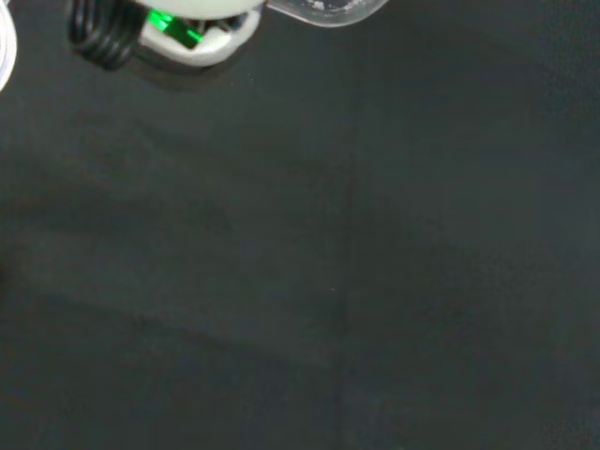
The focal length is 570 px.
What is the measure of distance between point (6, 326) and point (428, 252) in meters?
0.278

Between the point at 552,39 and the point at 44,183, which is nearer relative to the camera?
the point at 44,183

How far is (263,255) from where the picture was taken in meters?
0.361

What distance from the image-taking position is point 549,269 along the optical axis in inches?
18.58

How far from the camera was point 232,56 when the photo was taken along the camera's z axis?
1.420 feet

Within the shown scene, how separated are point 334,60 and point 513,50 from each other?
24.0cm

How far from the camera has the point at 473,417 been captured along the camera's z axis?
371mm

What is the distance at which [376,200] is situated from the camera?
42.6 centimetres

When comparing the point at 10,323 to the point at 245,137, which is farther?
the point at 245,137

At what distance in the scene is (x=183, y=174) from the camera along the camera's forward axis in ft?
1.194

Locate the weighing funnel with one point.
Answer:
(328, 10)

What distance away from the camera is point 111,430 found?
11.01 inches

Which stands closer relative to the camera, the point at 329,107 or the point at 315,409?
the point at 315,409

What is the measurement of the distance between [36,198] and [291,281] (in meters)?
0.154

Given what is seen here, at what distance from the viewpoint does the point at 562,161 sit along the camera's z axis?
0.552 m

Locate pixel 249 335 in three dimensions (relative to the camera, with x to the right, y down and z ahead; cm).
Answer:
(-3.1, 6.4, 33.2)

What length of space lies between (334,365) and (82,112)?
218 mm

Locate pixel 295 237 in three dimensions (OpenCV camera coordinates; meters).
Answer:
(-0.005, 0.008, 0.378)
